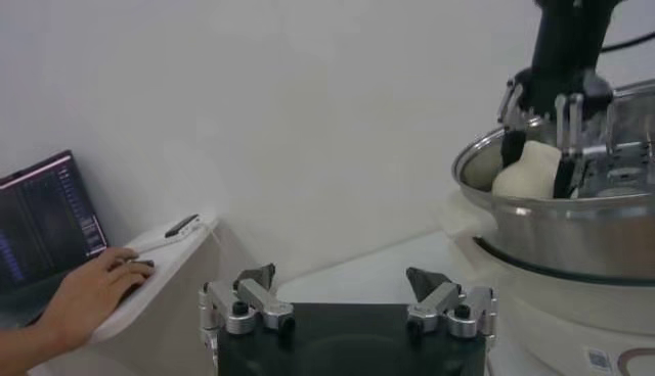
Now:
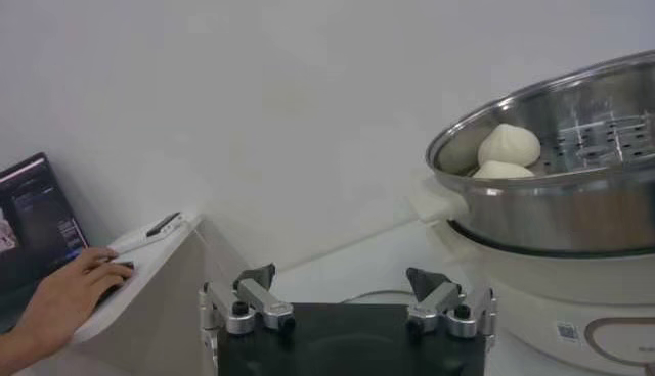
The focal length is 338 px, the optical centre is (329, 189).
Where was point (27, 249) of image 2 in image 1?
[48, 243]
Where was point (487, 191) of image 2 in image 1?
[516, 210]
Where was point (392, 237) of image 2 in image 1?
[409, 249]
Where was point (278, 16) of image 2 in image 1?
[305, 25]
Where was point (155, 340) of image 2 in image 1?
[166, 340]
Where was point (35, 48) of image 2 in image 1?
[69, 49]
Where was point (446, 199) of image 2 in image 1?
[474, 216]
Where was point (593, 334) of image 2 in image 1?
[626, 365]
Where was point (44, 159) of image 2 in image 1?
[70, 157]
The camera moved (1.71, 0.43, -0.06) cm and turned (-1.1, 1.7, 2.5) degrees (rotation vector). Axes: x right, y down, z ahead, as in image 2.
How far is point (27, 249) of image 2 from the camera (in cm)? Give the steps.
Match in image 1: (48, 243)
Lens distortion: small
Corrected for the turn = (48, 243) rotated by (1.1, -1.7, -2.5) degrees = (34, 250)
Shift in x = 34 − 27 = 7 px, too small to triangulate
Depth by eye ≈ 71.6 cm
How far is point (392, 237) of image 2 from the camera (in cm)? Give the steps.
Match in image 1: (409, 249)
Lens distortion: small
Corrected for the turn = (409, 249) rotated by (1.1, -1.7, -2.5) degrees = (401, 239)
Shift in x = 401 − 392 = 9 px, too small to triangulate
Depth by eye ≈ 69.0 cm
